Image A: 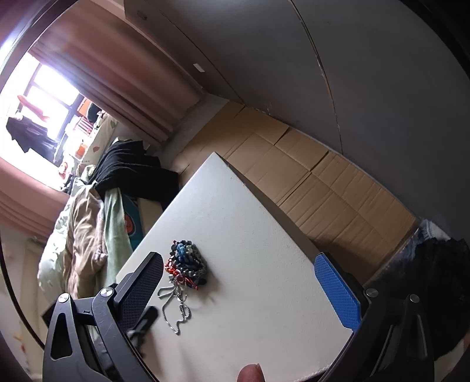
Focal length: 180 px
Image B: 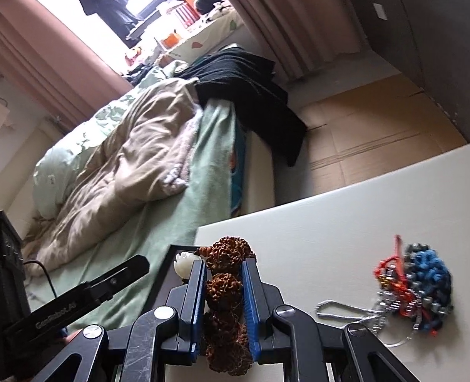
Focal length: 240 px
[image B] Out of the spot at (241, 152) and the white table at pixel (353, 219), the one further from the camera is the spot at (241, 152).
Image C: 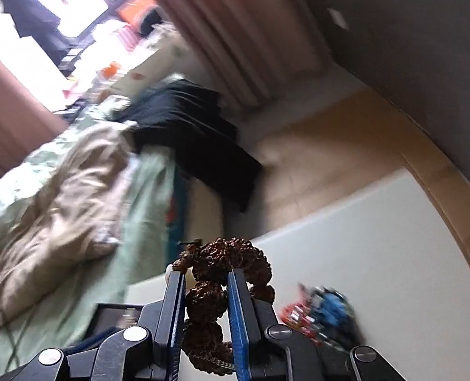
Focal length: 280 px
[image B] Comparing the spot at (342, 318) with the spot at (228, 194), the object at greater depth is the spot at (228, 194).
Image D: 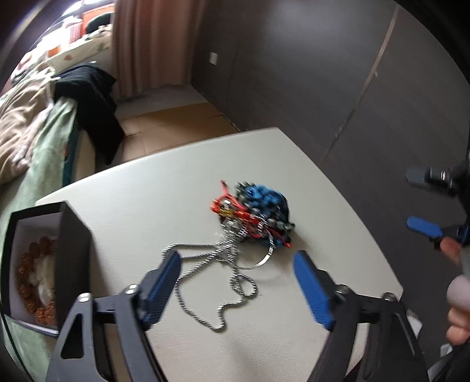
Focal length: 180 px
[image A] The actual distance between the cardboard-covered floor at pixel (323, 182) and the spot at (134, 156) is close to 109.9 cm.
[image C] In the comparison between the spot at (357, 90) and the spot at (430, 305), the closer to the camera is the spot at (430, 305).
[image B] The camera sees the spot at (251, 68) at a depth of 97.2 cm.
